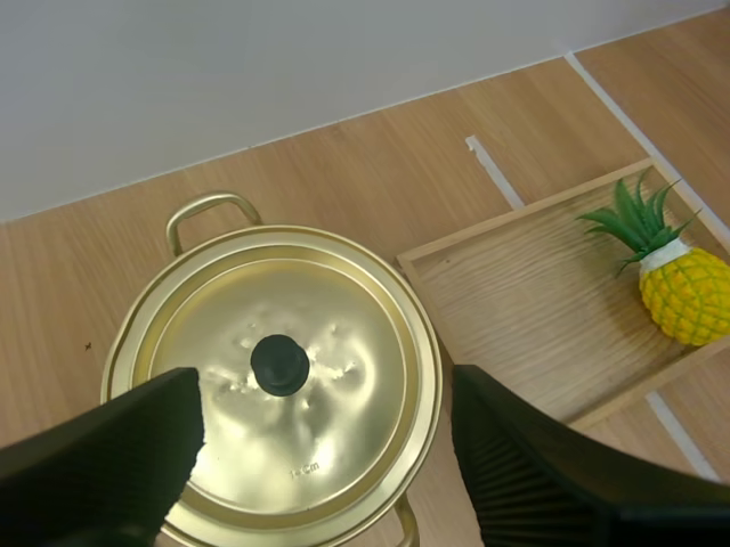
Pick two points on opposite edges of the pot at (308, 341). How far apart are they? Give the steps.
True size ≈ 16.9 cm
Edge pixels: (110, 353), (439, 405)
Apparent size = sqrt((439 - 110)^2 + (405 - 353)^2) = 333 px
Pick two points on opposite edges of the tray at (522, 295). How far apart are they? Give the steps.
True size ≈ 16.1 cm
Edge pixels: (529, 205), (609, 412)
Apparent size = sqrt((609 - 529)^2 + (412 - 205)^2) = 222 px
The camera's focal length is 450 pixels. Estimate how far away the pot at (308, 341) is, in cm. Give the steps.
Depth = focal length * true size / apparent size = 450 * 16.9 / 333 = 22.8 cm
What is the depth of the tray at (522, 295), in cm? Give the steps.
Depth = focal length * true size / apparent size = 450 * 16.1 / 222 = 32.6 cm
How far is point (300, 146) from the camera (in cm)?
38.0
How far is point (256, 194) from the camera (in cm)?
35.6
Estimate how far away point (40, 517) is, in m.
0.06
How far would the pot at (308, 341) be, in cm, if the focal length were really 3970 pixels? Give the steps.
Depth = focal length * true size / apparent size = 3970 * 16.9 / 333 = 201.5 cm
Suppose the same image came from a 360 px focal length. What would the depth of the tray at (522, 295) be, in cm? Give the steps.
Depth = focal length * true size / apparent size = 360 * 16.1 / 222 = 26.1 cm
